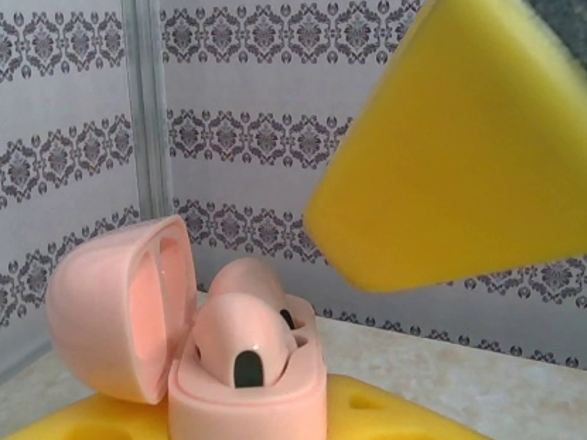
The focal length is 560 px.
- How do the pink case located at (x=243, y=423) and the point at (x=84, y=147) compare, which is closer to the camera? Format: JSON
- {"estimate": "pink case located at (x=243, y=423)"}
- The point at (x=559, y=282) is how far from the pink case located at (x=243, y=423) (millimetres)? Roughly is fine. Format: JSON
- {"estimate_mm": 667}
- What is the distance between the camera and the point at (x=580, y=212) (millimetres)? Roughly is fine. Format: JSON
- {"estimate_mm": 58}
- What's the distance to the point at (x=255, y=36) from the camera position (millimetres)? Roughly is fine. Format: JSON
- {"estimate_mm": 691}
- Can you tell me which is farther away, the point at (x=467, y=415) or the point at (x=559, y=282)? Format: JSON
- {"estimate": "point at (x=559, y=282)"}
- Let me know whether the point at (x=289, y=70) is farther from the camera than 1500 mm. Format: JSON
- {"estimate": false}
